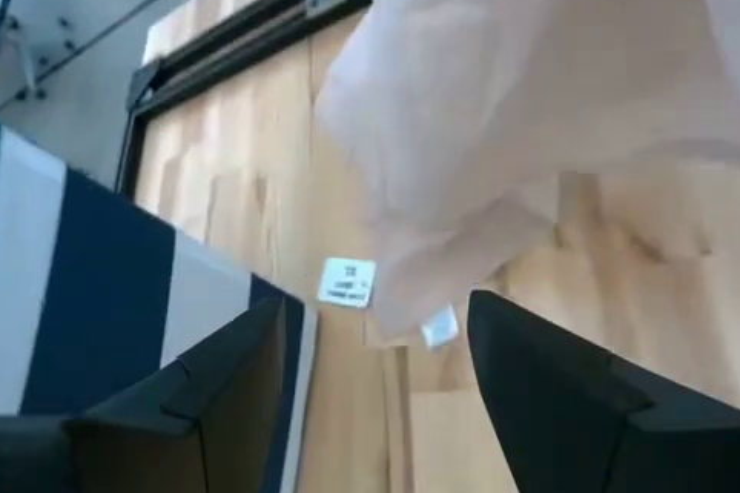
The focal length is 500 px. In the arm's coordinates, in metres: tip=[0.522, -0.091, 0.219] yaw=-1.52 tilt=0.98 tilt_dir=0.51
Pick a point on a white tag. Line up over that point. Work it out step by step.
White tag: at (350, 274)
Spot straight below the gripper: (572, 424)
Offset right in the picture ≈ -0.134 m
Offset up in the picture ≈ 0.118 m
Picture right, in the arm's axes = (cos(yaw), sin(yaw)) = (cos(-1.52), sin(-1.52)) = (0.051, -0.999)
Picture up, in the arm's axes = (-sin(yaw), cos(yaw)) = (0.999, 0.051)
Move = offset right · picture right + offset up · picture up = -0.134 · (0.051, -0.999) + 0.118 · (0.999, 0.051) = (0.111, 0.140) m
New position = tip + move = (0.522, -0.091) + (0.111, 0.140) = (0.633, 0.049) m
Length of the move = √(0.111² + 0.140²) = 0.179 m
Lined up before the move (within 0.02 m)? 0.179 ≥ 0.02, so no
